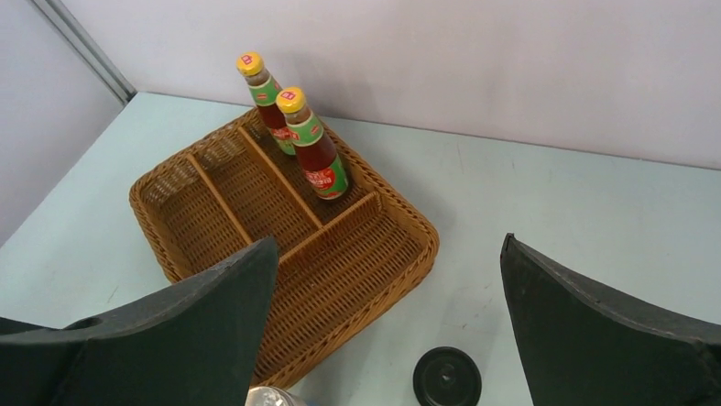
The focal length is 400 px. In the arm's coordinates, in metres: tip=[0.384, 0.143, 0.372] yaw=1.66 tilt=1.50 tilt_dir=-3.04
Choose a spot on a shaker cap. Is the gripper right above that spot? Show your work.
Shaker cap: pixel (446, 382)
Spot straight below the gripper: (423, 380)
Error right in the image ~ 0.020 m
Error up in the image ~ -0.003 m
Image right, in the arm's axes = (cos(yaw), sin(yaw)) = (cos(1.66), sin(1.66)) = (-0.089, 0.996)
Image up, in the arm's axes = (-sin(yaw), cos(yaw)) = (-0.996, -0.089)
Move = error right * image right + error up * image up = 0.020 * (-0.089, 0.996) + (-0.003) * (-0.996, -0.089) = (0.001, 0.020) m
New position = tip + move = (0.384, 0.143) + (0.001, 0.020) = (0.385, 0.163) m
Distance to move = sqrt(0.001**2 + 0.020**2) = 0.02002 m
Lined up (within 0.02 m)? 0.02002 >= 0.02, so no
